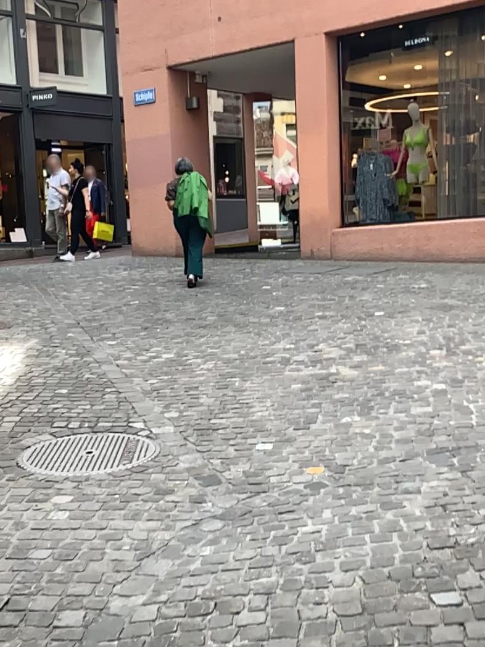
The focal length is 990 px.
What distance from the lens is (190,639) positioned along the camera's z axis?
9.88 ft

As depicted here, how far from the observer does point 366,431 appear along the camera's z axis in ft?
16.3

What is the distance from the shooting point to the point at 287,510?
13.2 ft

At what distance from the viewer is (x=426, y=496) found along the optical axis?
398cm

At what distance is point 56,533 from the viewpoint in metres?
3.94

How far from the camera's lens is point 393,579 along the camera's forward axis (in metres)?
3.24
